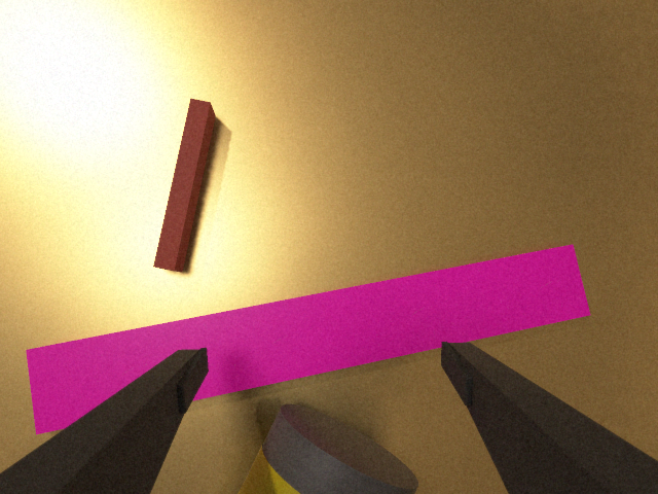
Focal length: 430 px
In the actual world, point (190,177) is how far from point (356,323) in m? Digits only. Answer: 0.098
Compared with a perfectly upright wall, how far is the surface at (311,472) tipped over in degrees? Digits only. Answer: 62
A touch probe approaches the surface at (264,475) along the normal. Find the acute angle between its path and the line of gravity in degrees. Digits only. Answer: 61
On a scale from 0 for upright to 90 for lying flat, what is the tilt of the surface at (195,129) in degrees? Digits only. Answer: 90
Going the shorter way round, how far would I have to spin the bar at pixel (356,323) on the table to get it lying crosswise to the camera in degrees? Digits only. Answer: 11
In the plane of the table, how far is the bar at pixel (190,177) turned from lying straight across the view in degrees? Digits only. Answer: 80
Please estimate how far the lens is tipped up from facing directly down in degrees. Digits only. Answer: 9
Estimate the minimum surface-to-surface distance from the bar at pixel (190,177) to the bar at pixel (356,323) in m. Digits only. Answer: 0.021
